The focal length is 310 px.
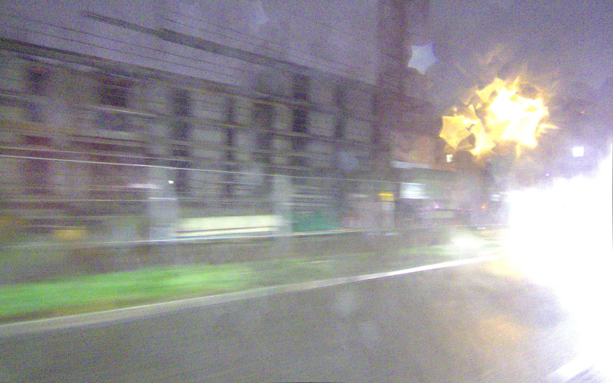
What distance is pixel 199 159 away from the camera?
689 inches

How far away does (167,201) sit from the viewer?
656 inches

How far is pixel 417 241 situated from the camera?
972 centimetres

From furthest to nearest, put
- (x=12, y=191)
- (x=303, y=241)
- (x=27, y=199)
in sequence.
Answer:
(x=27, y=199) → (x=12, y=191) → (x=303, y=241)

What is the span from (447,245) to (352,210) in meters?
10.3

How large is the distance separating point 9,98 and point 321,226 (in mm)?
14186

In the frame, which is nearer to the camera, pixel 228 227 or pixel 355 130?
pixel 228 227

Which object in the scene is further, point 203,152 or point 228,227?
point 203,152

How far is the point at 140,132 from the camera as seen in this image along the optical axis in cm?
1599

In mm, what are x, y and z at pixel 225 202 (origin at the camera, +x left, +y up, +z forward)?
(4839, -485, 18340)

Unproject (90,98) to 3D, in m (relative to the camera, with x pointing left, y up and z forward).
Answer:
(9.69, 4.06, 13.96)

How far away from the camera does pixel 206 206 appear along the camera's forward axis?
17.8 meters

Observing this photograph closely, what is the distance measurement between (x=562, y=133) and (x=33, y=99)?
65.7 meters

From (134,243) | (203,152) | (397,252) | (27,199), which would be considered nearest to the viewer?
(134,243)

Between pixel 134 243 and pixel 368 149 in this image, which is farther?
pixel 368 149

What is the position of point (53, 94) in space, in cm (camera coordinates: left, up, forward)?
(1077, 401, 1327)

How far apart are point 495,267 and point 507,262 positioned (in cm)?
74

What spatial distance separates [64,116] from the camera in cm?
1434

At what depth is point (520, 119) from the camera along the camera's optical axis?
49226 mm

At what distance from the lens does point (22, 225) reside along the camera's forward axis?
1257 cm

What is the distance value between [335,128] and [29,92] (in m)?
19.9

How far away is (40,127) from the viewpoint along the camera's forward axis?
13903mm

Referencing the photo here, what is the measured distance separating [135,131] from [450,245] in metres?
15.2
